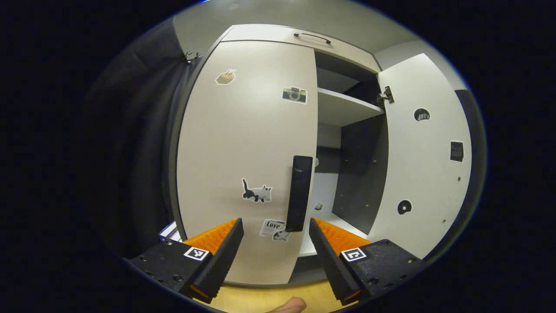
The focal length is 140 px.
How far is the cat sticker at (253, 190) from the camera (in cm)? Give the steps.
Physical size ≈ 4.9 cm
Edges: (243, 188), (271, 196)
Size in the image = √((271 − 243)² + (196 − 188)²) = 29 px
Distance from the camera = focal length × physical size / size in the image = 140 × 4.9 / 29 = 23.7 cm
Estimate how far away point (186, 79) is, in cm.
59.1
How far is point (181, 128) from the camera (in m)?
0.199
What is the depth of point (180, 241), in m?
0.308
